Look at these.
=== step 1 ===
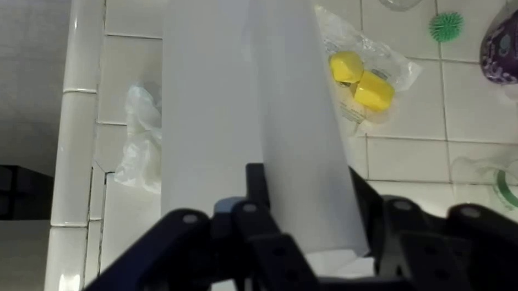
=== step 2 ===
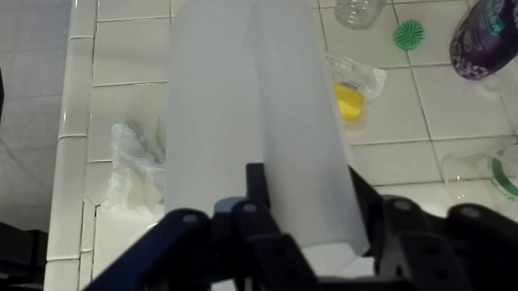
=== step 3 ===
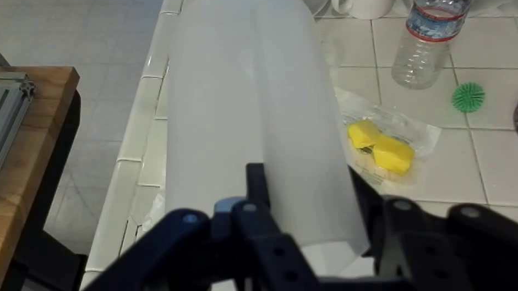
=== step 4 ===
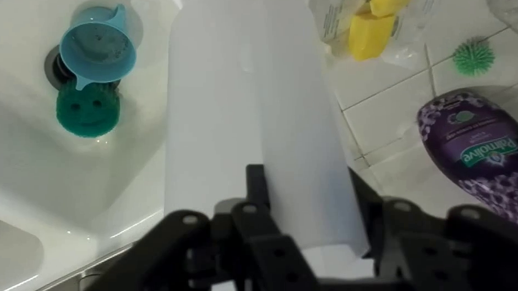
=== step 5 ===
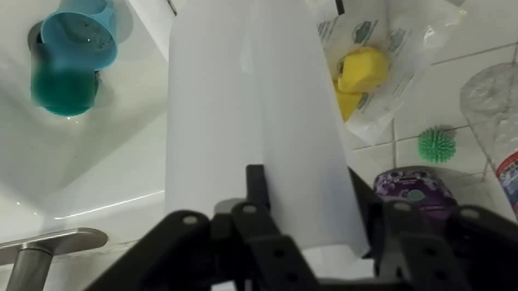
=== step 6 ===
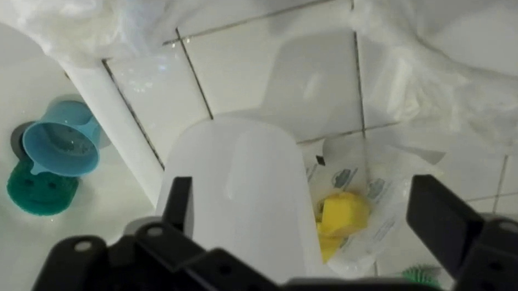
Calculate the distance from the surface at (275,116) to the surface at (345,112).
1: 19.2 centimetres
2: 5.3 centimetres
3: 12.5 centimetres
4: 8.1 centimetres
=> 2: 5.3 centimetres
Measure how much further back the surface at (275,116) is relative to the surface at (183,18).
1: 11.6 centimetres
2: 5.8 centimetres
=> 2: 5.8 centimetres
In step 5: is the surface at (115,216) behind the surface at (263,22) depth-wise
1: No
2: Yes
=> 2: Yes
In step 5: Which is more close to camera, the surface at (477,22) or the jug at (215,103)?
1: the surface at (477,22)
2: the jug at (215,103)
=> 2: the jug at (215,103)
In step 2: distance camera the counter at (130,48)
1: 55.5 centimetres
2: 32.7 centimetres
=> 1: 55.5 centimetres
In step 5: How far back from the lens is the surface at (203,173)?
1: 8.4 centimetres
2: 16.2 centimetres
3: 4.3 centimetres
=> 2: 16.2 centimetres
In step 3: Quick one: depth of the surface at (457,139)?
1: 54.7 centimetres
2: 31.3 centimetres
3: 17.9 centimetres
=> 1: 54.7 centimetres
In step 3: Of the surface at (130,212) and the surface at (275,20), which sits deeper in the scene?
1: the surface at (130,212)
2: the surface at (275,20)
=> 1: the surface at (130,212)
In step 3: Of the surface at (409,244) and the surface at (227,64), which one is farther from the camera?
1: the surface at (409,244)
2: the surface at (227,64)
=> 2: the surface at (227,64)
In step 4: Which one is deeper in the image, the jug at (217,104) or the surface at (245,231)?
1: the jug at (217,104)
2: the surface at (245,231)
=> 1: the jug at (217,104)
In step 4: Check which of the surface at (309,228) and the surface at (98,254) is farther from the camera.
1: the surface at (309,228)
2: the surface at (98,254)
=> 2: the surface at (98,254)
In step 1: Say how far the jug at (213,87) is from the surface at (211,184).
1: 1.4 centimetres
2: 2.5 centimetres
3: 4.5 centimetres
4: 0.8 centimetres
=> 3: 4.5 centimetres
